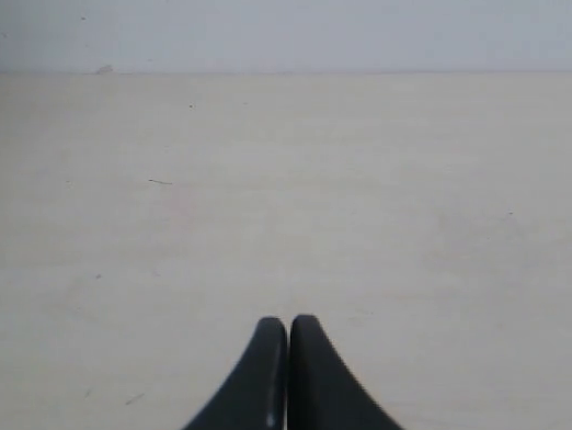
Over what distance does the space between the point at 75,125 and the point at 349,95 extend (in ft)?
0.962

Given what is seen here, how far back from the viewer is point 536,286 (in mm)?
369

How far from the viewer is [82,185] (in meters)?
0.469

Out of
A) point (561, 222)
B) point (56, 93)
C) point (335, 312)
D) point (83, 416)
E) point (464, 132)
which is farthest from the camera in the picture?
point (56, 93)

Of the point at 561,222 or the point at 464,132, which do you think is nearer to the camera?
the point at 561,222

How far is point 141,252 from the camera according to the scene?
0.399 meters

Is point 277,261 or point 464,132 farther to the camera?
point 464,132

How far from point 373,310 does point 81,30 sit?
483mm

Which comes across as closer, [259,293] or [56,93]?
[259,293]

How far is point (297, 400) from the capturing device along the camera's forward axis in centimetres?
9.3

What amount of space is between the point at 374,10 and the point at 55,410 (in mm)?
505

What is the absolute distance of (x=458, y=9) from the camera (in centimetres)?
60.2

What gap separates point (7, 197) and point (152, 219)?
0.426 feet

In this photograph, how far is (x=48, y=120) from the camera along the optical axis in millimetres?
564

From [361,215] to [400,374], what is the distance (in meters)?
0.151

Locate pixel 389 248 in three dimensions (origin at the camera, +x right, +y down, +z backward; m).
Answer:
(0.077, 0.025, -0.402)

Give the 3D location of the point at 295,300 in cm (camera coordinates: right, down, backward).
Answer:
(0.6, 5.7, -36.0)

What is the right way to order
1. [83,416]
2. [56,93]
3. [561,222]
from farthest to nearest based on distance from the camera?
1. [56,93]
2. [561,222]
3. [83,416]

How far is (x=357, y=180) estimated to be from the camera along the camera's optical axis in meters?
0.472

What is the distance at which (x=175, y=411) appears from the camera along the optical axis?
0.969 ft

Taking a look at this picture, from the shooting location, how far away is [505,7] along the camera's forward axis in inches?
23.62

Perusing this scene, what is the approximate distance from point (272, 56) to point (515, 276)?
390 millimetres

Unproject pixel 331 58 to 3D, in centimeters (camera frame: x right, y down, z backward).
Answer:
(5.4, -18.5, -63.9)
